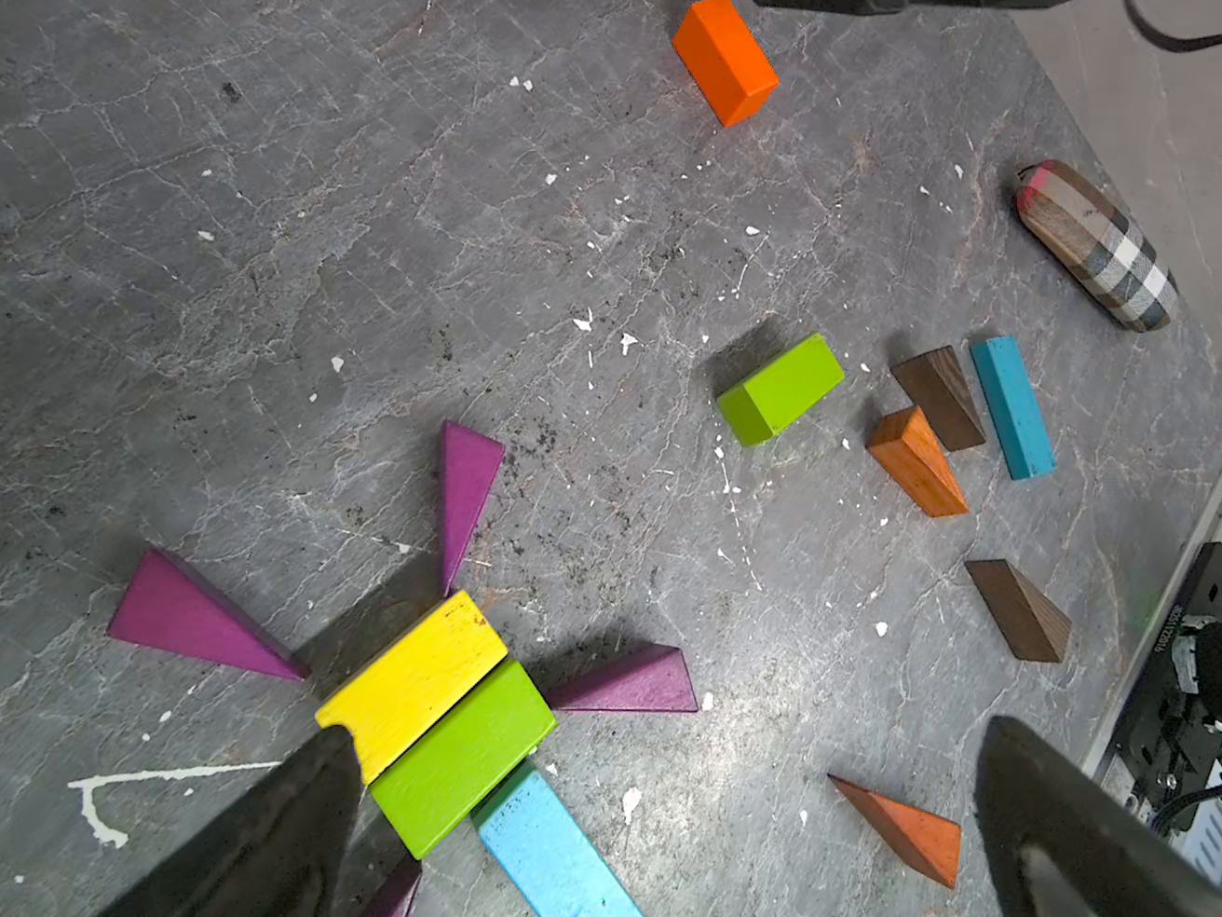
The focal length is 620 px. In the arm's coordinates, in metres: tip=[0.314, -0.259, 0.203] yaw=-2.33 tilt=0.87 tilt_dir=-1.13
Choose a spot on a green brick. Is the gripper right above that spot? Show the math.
Green brick: at (431, 787)
Where the gripper would land: (502, 692)
Offset right in the picture ≈ -0.021 m
Offset up in the picture ≈ -0.028 m
Picture right, in the arm's axes = (cos(yaw), sin(yaw)) = (cos(-2.33), sin(-2.33)) = (-0.688, -0.725)
Picture up, in the arm's axes = (-sin(yaw), cos(yaw)) = (0.725, -0.688)
Move = offset right × picture right + offset up × picture up = -0.021 × (-0.688, -0.725) + (-0.028) × (0.725, -0.688) = (-0.006, 0.034) m
New position = tip + move = (0.314, -0.259) + (-0.006, 0.034) = (0.308, -0.225) m
Distance to move = √((-0.006)² + 0.034²) = 0.035 m
Lined up (within 0.02 m)? 0.035 ≥ 0.02, so no
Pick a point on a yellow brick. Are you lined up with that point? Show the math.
Yellow brick: at (387, 705)
Where the gripper would land: (502, 692)
Offset right in the picture ≈ -0.038 m
Offset up in the picture ≈ -0.003 m
Picture right, in the arm's axes = (cos(yaw), sin(yaw)) = (cos(-2.33), sin(-2.33)) = (-0.688, -0.725)
Picture up, in the arm's axes = (-sin(yaw), cos(yaw)) = (0.725, -0.688)
Move = offset right × picture right + offset up × picture up = -0.038 × (-0.688, -0.725) + (-0.003) × (0.725, -0.688) = (0.024, 0.030) m
New position = tip + move = (0.314, -0.259) + (0.024, 0.030) = (0.338, -0.229) m
Distance to move = √(0.024² + 0.030²) = 0.038 m
Lined up (within 0.02 m)? 0.038 ≥ 0.02, so no
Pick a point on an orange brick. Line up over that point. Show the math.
Orange brick: at (723, 57)
Where the gripper would land: (502, 692)
Offset right in the picture ≈ 0.097 m
Offset up in the picture ≈ 0.310 m
Picture right, in the arm's axes = (cos(yaw), sin(yaw)) = (cos(-2.33), sin(-2.33)) = (-0.688, -0.725)
Picture up, in the arm's axes = (-sin(yaw), cos(yaw)) = (0.725, -0.688)
Move = offset right × picture right + offset up × picture up = 0.097 × (-0.688, -0.725) + 0.310 × (0.725, -0.688) = (0.158, -0.284) m
New position = tip + move = (0.314, -0.259) + (0.158, -0.284) = (0.472, -0.543) m
Distance to move = √(0.158² + (-0.284)²) = 0.325 m
Lined up already (within 0.02 m)? 0.325 ≥ 0.02, so no
